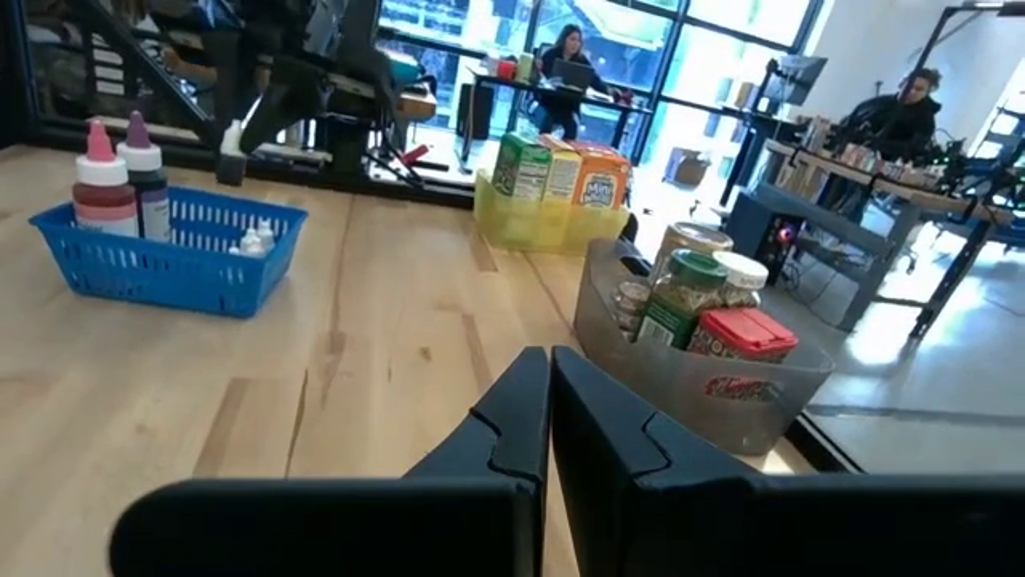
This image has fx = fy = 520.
distance from the basket at (183,273) to the small bottle at (101,191) (inches) = 2.9
the small bottle at (101,191) length (inches) = 2.9
distance camera to the basket at (183,273) (inches) = 14.2
depth to the grey bin at (667,374) (inches) = 13.1
